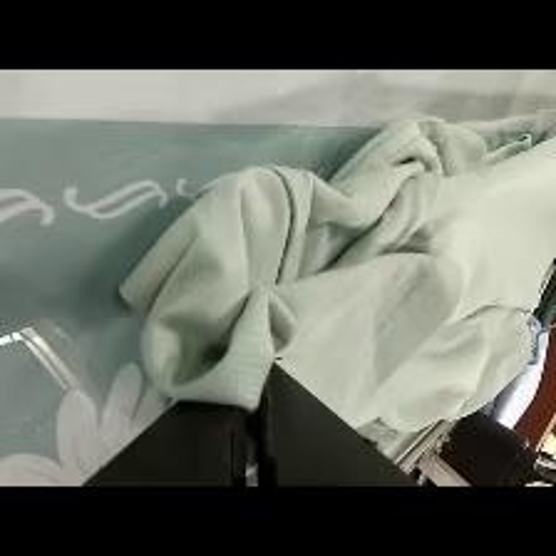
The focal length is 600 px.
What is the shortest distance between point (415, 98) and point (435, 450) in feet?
1.730

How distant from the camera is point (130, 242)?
0.529ft

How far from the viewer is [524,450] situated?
2.128 feet

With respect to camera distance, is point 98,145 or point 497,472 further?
point 497,472

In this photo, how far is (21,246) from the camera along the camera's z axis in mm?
136

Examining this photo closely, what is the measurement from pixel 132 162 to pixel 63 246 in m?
0.027

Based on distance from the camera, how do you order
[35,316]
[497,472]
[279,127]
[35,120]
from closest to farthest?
[35,120] < [35,316] < [279,127] < [497,472]

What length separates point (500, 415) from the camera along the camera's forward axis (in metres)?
0.754

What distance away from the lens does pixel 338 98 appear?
0.683 feet

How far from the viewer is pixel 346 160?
23.0cm

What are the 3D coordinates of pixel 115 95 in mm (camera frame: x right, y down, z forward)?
(-33, -44, 136)

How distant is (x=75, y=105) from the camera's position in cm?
13.0

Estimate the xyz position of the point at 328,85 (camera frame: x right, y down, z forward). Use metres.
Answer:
(0.023, -0.068, 0.200)

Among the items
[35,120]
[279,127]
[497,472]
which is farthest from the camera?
[497,472]

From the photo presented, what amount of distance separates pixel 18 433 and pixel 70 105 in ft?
0.291

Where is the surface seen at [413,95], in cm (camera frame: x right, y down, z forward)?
(6.5, -8.1, 25.1)

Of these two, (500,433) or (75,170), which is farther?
(500,433)

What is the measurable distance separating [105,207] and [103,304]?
0.029m

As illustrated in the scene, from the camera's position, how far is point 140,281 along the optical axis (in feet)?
0.509

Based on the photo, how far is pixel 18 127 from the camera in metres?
0.122

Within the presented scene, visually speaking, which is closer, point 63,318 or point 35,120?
point 35,120

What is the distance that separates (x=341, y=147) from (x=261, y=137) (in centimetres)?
5.0
